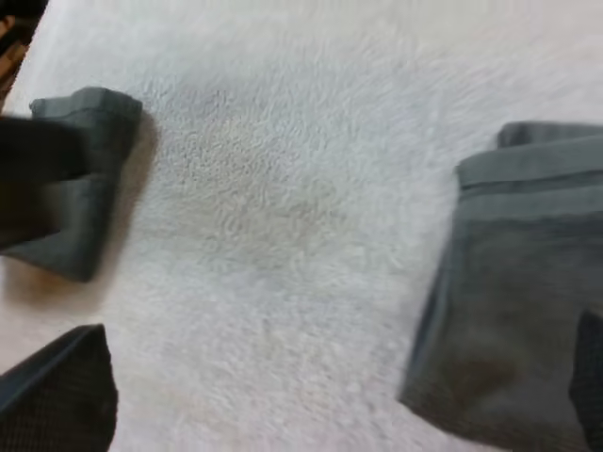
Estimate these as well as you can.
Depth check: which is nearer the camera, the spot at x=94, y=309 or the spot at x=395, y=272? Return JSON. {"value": "spot at x=395, y=272"}
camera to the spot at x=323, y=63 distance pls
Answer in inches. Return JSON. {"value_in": 14.9}
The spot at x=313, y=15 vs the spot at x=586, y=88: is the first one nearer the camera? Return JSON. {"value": false}
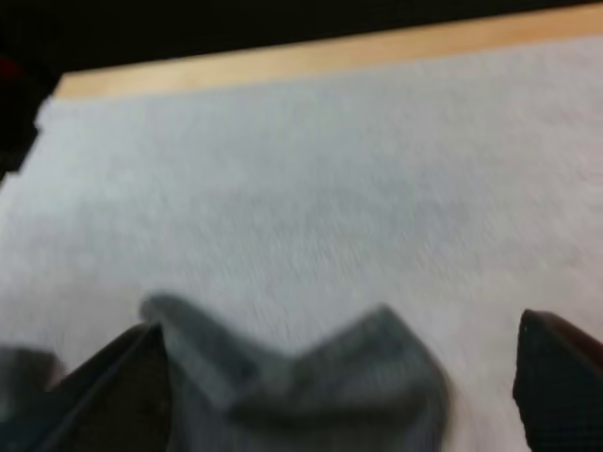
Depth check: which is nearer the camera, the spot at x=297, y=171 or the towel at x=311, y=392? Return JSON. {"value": "towel at x=311, y=392"}
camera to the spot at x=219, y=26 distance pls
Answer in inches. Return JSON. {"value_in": 25.3}
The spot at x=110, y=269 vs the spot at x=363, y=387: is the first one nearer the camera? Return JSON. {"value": false}
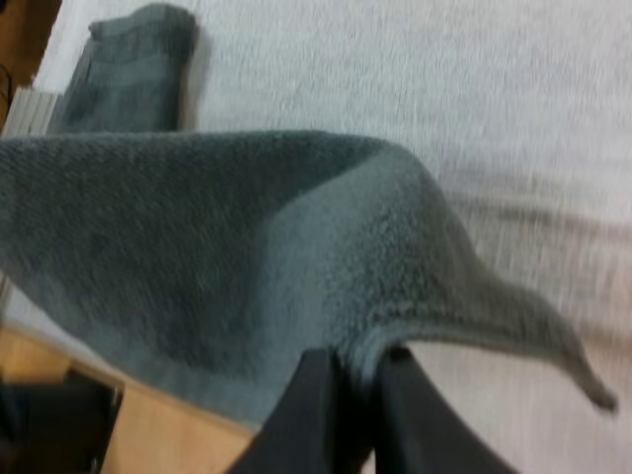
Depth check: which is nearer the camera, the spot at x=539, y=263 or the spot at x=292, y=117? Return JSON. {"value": "spot at x=539, y=263"}
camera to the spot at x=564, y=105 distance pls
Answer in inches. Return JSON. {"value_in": 16.2}
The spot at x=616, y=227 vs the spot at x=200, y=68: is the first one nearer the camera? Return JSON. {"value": true}
